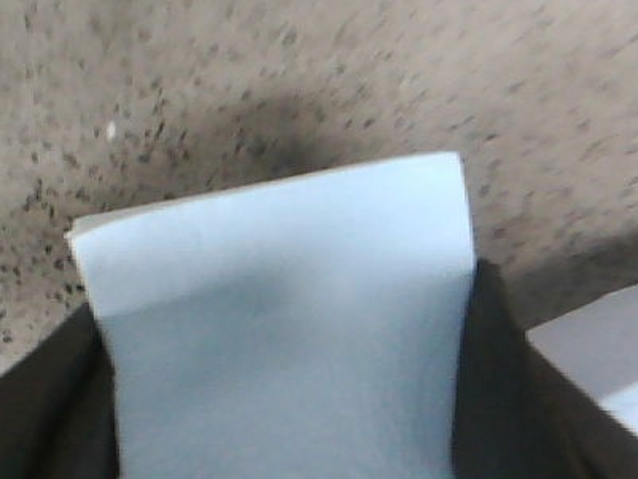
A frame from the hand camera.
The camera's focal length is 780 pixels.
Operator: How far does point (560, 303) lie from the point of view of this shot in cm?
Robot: 21.9 centimeters
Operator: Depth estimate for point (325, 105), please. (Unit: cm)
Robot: 20.5 centimeters
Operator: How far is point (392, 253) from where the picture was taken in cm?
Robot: 11.6 centimeters
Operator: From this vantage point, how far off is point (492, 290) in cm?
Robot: 11.5 centimeters
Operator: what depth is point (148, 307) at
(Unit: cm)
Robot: 10.7 centimeters
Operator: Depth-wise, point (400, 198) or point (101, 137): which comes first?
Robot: point (400, 198)
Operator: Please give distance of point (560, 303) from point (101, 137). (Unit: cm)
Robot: 13.2 centimeters
